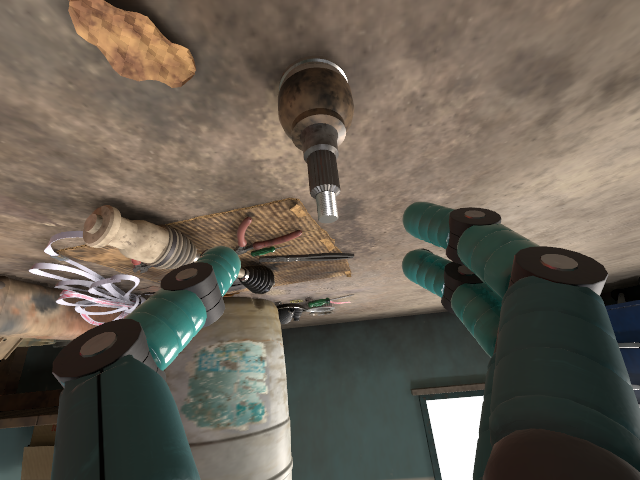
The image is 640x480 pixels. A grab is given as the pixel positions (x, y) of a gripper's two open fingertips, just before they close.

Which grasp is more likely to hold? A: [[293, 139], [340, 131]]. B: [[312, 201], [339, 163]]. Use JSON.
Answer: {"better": "B", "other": "slips"}

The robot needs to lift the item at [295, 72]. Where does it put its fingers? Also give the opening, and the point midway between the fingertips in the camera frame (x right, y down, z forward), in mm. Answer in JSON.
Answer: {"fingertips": [[298, 185], [349, 178]], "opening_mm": 41, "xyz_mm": [3, -46, 225]}

